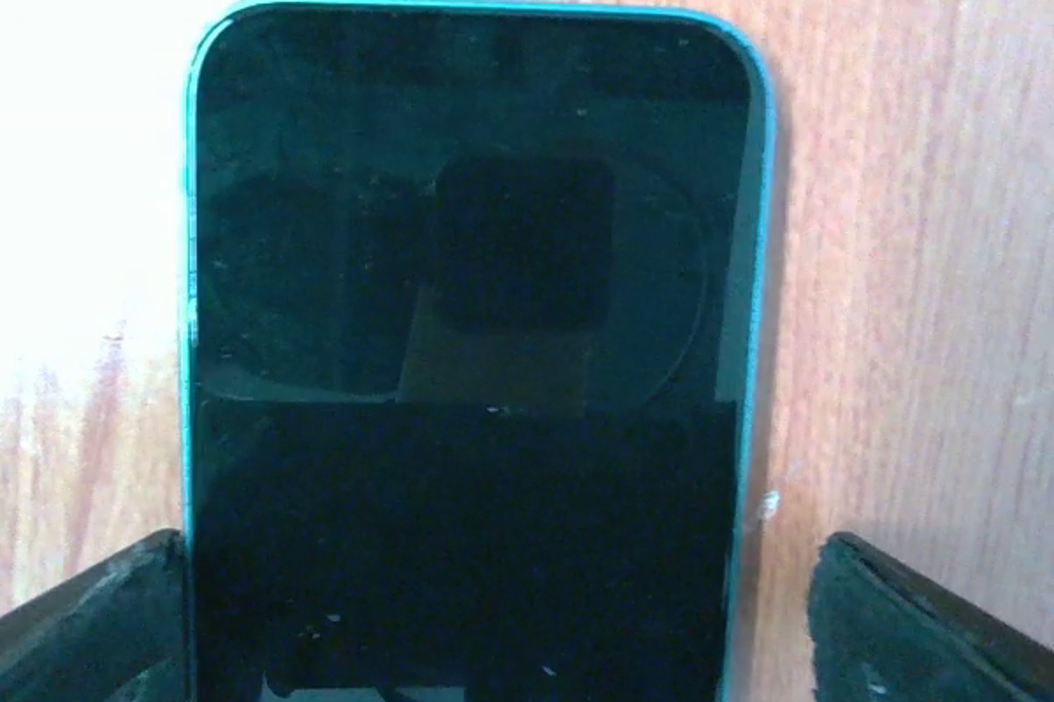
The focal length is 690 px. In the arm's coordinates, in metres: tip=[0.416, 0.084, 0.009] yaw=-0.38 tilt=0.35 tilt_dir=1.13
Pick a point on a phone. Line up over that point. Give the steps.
Phone: at (478, 220)
Spot straight below the gripper: (501, 557)
Gap right in the picture ≈ -0.002 m
Gap up in the picture ≈ 0.046 m
Picture right, in the arm's axes = (cos(yaw), sin(yaw)) = (cos(-0.38), sin(-0.38)) = (0.929, -0.371)
Picture up, in the arm's axes = (-sin(yaw), cos(yaw)) = (0.371, 0.929)
Move = gap right * picture right + gap up * picture up = -0.002 * (0.929, -0.371) + 0.046 * (0.371, 0.929) = (0.015, 0.043) m
Target = tip + move = (0.416, 0.084) + (0.015, 0.043) = (0.431, 0.127) m
Distance to move = sqrt(0.015^2 + 0.043^2) = 0.046 m
Lined up to begin with (within 0.02 m)? 0.046 >= 0.02, so no
